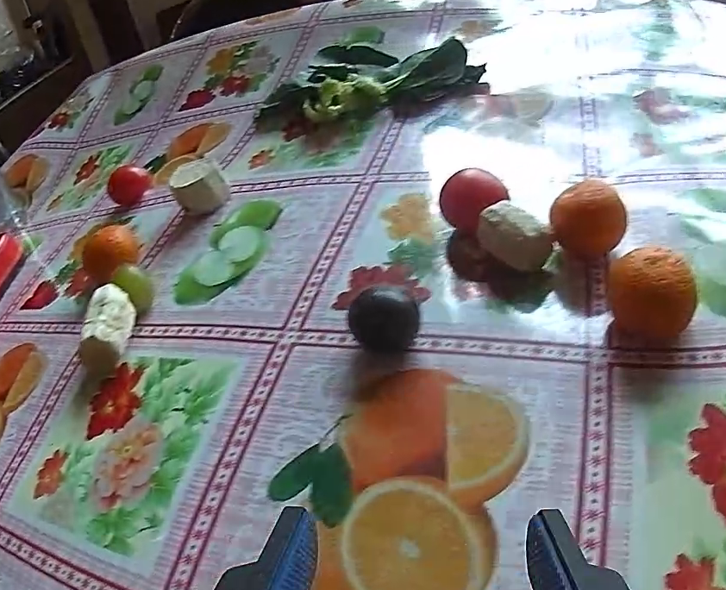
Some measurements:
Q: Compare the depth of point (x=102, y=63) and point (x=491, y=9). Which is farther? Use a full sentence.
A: For point (x=102, y=63) versus point (x=491, y=9), the deeper object is point (x=102, y=63).
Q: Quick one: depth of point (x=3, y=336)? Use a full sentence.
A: Along the camera's viewing axis, point (x=3, y=336) is 30 cm out.
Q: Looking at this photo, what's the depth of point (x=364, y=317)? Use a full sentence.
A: In this image, the depth of point (x=364, y=317) is roughly 20 cm.
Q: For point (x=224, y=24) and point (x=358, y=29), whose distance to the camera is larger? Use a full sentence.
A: Checking point (x=224, y=24) against point (x=358, y=29), the farther from the camera turns out to be point (x=224, y=24).
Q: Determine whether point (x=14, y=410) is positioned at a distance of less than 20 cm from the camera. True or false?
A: false
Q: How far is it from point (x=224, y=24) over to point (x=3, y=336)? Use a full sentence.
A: In the real scene, point (x=224, y=24) and point (x=3, y=336) are separated by 176 cm, point to point.
